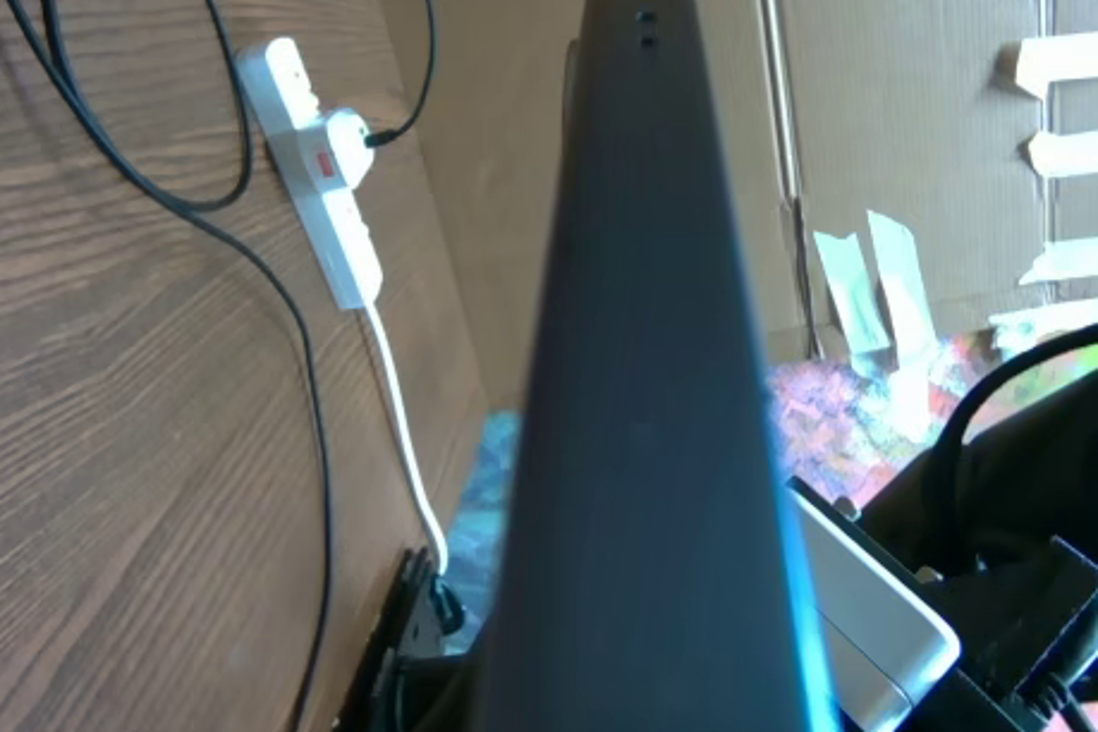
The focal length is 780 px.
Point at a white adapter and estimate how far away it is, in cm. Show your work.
Pixel: (324, 159)
Edges: (275, 40), (382, 283)
Apparent size = √((382 - 275)² + (283 - 40)²) = 266 px
True size ≈ 20.1 cm
Distance from the camera = focal length · true size / apparent size = 780 · 20.1 / 266 = 58.9 cm
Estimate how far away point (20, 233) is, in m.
0.314
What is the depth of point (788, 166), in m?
0.954
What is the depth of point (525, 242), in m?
0.992
